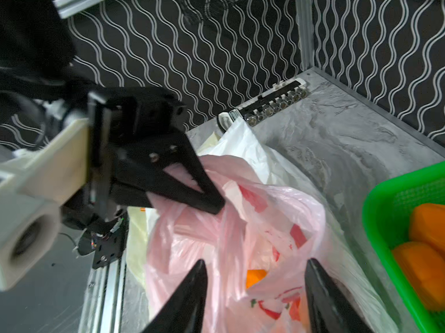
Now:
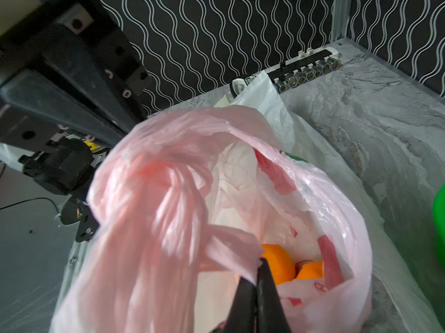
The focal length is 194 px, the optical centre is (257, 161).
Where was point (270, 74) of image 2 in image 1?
[249, 108]
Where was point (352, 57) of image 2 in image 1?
[318, 85]
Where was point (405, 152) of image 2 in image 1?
[359, 165]
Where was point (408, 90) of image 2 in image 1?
[362, 111]
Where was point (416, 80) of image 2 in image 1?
[371, 101]
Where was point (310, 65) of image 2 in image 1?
[283, 96]
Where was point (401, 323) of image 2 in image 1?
[353, 304]
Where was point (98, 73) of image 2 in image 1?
moved
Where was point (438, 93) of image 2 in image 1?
[388, 111]
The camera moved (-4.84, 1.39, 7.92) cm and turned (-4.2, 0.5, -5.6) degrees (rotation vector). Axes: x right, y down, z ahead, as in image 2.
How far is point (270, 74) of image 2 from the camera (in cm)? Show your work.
Match in image 1: (249, 108)
Lens distortion: small, but non-square pixels can throw off triangulation
Depth by eye ≈ 56.9 cm
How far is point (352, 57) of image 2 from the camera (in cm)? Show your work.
Match in image 1: (318, 85)
Lens distortion: small, but non-square pixels can throw off triangulation
Depth by eye ≈ 55.5 cm
